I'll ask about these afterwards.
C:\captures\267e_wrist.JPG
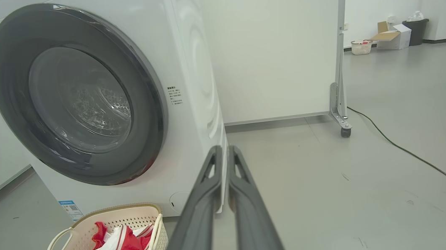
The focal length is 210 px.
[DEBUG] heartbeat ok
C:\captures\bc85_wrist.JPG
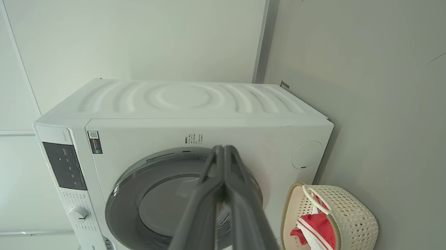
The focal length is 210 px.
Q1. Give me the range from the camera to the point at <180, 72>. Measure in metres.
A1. 0.853m.

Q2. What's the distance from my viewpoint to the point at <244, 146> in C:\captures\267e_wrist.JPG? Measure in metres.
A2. 1.066m.

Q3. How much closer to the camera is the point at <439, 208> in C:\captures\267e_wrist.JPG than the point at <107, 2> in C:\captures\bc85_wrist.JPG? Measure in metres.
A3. 0.161m.

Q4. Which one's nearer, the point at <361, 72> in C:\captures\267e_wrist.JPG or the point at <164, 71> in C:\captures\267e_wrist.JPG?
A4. The point at <164, 71> in C:\captures\267e_wrist.JPG.

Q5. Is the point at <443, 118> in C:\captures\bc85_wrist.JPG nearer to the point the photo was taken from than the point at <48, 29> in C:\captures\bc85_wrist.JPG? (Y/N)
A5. Y.

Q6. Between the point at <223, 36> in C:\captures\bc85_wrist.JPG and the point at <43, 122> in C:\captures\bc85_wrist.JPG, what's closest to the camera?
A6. The point at <43, 122> in C:\captures\bc85_wrist.JPG.

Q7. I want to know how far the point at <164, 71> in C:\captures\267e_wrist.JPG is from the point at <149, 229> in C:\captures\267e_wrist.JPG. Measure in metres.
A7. 0.470m.

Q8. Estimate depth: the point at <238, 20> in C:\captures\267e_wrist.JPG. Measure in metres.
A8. 0.946m.

